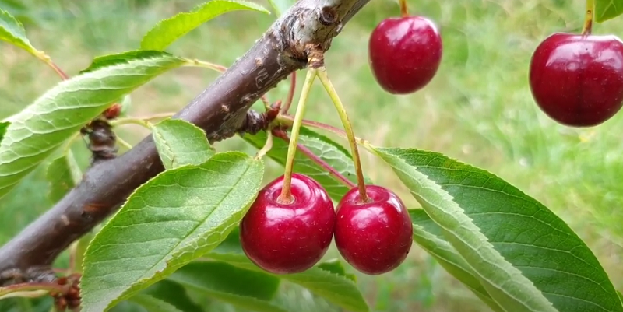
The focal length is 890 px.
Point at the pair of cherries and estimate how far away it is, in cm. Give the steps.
Location: (322, 222)
Endpoints: (240, 226), (411, 229)
Size in pixels = sqrt((411 - 240)^2 + (229 - 226)^2) = 171 px
Real size ≈ 4.0 cm
Distance from the camera = focal length * real size / size in pixels = 890 * 4.0 / 171 = 20.8 cm
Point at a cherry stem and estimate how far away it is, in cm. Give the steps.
Location: (346, 130)
Endpoints: (323, 66), (368, 200)
Size in pixels = sqrt((368 - 323)^2 + (200 - 66)^2) = 141 px
Real size ≈ 3.3 cm
Distance from the camera = focal length * real size / size in pixels = 890 * 3.3 / 141 = 20.8 cm
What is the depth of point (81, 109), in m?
0.24
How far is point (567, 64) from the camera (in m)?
0.22
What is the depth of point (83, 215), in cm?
24.8
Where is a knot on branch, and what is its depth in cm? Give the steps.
Location: (100, 140)
Endpoints: (94, 120), (107, 159)
Size in pixels = sqrt((107 - 94)^2 + (159 - 120)^2) = 41 px
Real size ≈ 1.2 cm
Distance from the camera = focal length * real size / size in pixels = 890 * 1.2 / 41 = 26.0 cm
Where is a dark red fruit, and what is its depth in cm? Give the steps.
Location: (288, 226)
Endpoints: (255, 264), (323, 188)
Size in pixels = sqrt((323 - 255)^2 + (264 - 188)^2) = 102 px
Real size ≈ 2.3 cm
Distance from the camera = focal length * real size / size in pixels = 890 * 2.3 / 102 = 20.1 cm
